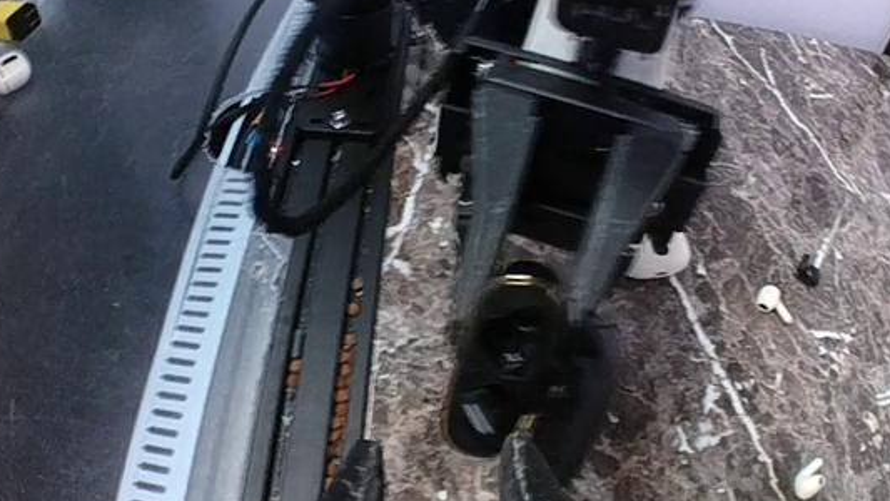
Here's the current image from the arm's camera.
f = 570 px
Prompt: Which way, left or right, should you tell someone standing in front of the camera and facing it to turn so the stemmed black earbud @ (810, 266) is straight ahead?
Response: left

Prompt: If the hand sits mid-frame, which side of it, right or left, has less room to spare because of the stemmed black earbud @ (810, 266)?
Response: right

